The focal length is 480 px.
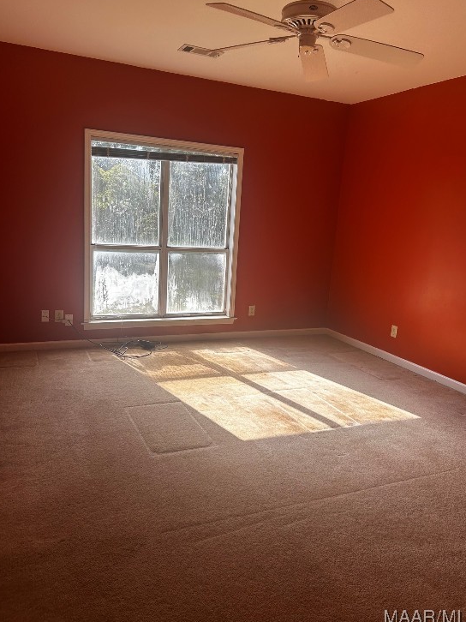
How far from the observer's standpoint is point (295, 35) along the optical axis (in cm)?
251

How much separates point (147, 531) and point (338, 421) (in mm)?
1620

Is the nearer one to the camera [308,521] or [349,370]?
[308,521]

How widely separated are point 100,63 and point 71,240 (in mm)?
1516

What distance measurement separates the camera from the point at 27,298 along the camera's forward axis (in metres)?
4.21

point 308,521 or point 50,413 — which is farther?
point 50,413

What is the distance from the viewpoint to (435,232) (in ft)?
13.6

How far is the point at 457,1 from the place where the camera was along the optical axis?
250 centimetres

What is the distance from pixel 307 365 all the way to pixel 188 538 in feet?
8.53

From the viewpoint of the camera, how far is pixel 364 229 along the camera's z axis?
4988 mm

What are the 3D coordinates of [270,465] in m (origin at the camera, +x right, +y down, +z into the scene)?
(0.21, 0.85, 2.64)

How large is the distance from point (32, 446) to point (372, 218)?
3.76 metres

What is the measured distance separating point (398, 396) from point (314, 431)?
1058 millimetres

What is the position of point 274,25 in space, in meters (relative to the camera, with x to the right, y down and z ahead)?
(0.21, -1.42, 2.37)

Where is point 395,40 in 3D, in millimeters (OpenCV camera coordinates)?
(1061, -1766, 3101)

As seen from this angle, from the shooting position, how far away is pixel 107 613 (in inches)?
64.4

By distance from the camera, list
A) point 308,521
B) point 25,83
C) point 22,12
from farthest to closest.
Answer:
1. point 25,83
2. point 22,12
3. point 308,521

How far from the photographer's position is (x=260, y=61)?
3.76 m

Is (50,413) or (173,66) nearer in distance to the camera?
(50,413)

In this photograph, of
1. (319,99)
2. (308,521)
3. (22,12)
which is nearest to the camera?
(308,521)

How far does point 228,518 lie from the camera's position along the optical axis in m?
2.17

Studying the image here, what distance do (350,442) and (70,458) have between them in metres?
1.64

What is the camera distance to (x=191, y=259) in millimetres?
4847
